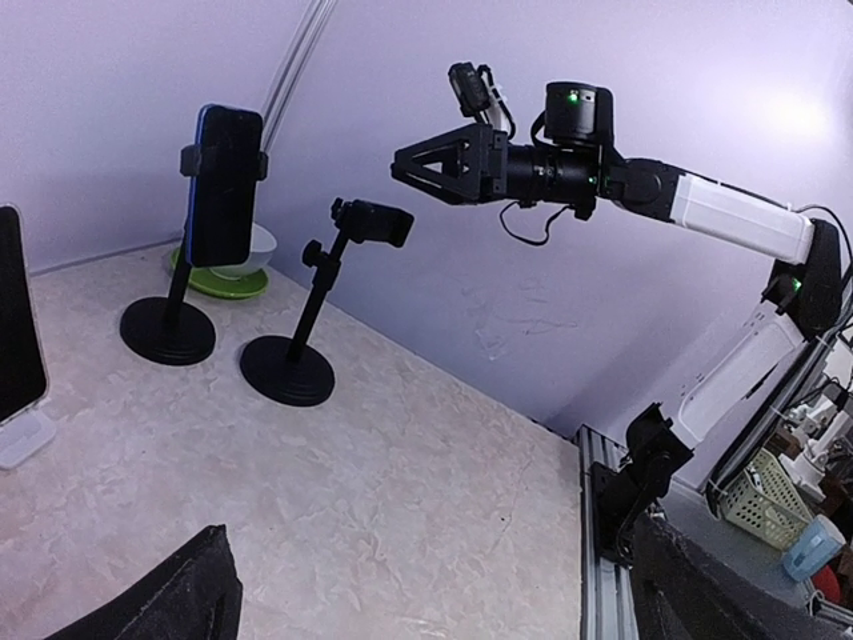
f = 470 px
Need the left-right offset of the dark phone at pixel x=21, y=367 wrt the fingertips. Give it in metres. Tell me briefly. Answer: 0.295 m to the left, approximately.
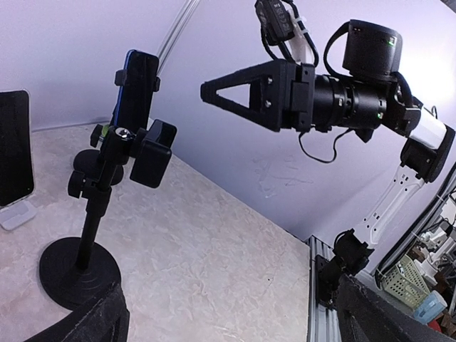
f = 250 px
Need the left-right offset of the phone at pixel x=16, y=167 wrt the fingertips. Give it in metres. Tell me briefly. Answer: 0.281 m to the left, approximately.
